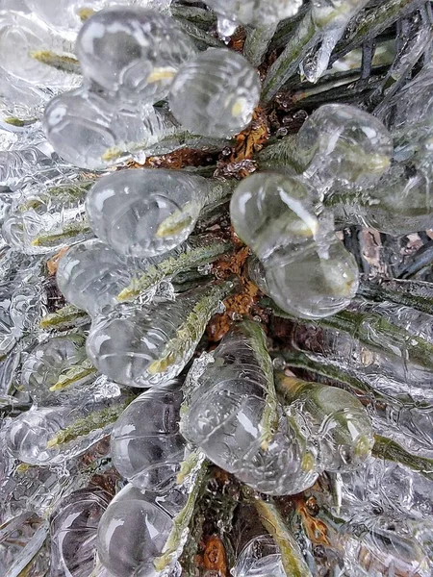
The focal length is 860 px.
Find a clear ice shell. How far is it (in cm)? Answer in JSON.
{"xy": [242, 426], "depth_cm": 10.0}
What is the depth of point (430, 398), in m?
0.11
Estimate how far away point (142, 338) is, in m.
0.10
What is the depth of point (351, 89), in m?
0.12
